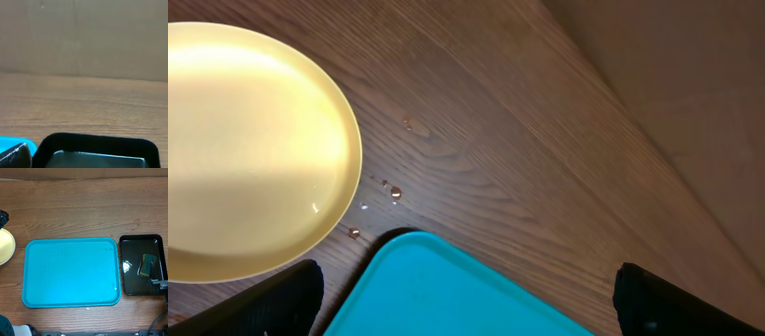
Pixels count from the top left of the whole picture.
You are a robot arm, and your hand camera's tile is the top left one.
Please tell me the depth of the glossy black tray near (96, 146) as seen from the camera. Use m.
0.316 metres
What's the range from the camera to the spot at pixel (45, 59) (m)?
0.667 metres
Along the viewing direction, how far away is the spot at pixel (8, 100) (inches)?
20.9 inches
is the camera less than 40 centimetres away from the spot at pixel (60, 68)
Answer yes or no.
No
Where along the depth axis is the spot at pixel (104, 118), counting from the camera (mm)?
423 millimetres
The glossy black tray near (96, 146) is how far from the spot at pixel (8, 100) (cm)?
31.3 centimetres
